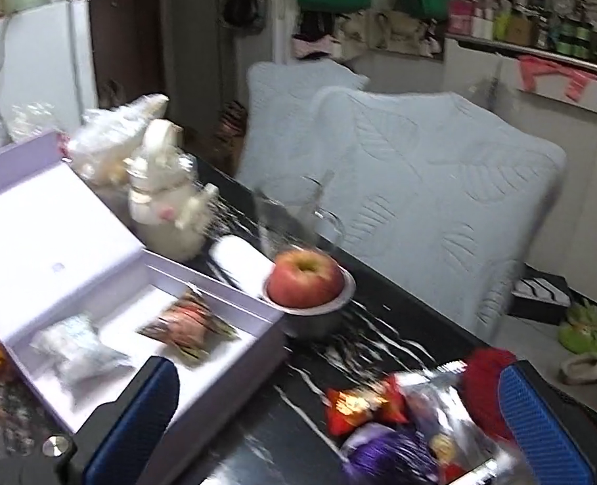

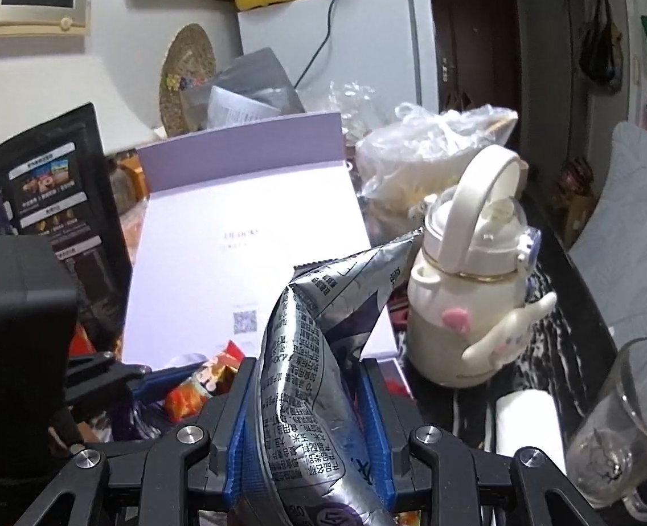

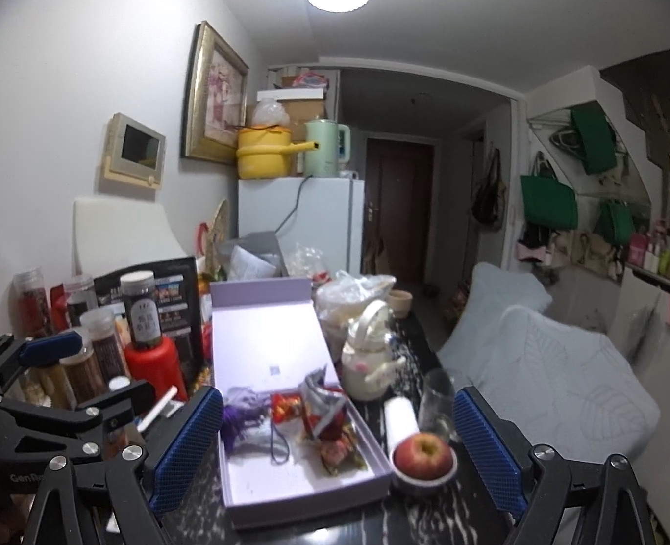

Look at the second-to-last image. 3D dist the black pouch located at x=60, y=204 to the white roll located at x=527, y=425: 46.1cm
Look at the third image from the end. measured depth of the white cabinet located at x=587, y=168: 123.0cm
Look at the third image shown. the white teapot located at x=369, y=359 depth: 52.0cm
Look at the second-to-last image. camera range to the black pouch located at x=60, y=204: 28.0cm
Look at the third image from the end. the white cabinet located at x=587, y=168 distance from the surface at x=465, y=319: 117.7cm
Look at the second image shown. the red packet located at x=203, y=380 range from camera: 18.1cm
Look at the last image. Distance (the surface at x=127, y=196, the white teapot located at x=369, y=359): 66.6cm
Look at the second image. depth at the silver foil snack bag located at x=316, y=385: 8.4cm
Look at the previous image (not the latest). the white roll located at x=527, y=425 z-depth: 20.8cm
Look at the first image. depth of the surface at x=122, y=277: 46.6cm
